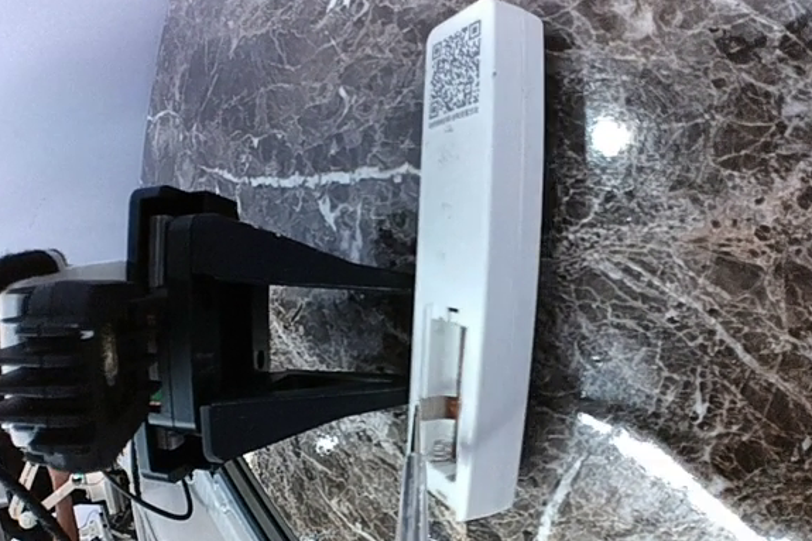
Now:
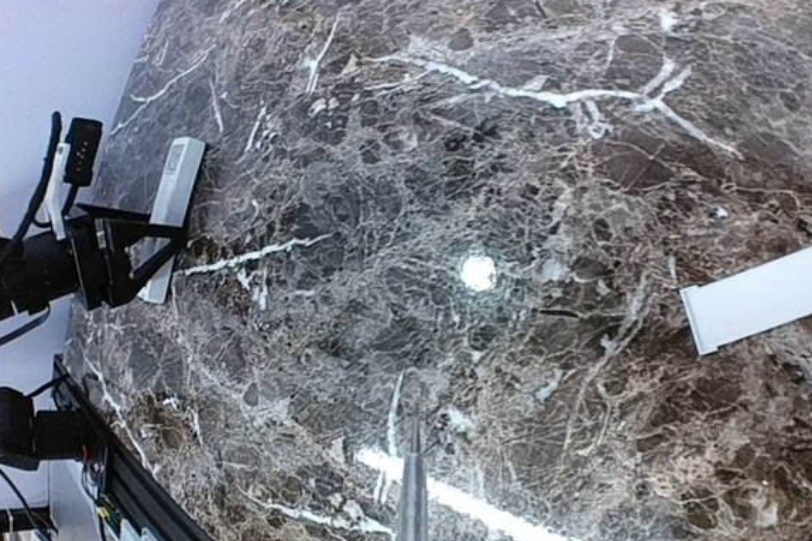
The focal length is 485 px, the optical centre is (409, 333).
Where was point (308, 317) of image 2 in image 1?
hidden
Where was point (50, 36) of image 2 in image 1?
out of view
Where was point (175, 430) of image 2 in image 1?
hidden
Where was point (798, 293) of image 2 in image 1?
out of view
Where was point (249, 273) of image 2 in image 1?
[335, 204]
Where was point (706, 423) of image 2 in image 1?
out of view
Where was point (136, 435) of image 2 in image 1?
hidden
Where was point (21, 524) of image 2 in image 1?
hidden
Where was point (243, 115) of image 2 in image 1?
out of view
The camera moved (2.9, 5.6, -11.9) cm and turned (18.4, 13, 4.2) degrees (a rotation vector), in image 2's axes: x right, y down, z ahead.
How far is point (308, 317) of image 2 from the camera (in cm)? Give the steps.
Match in image 1: hidden, so can't triangulate
Depth by eye ≈ 28.6 cm
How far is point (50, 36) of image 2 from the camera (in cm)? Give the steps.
Match in image 1: out of view, so can't triangulate
Depth by eye ≈ 48.4 cm
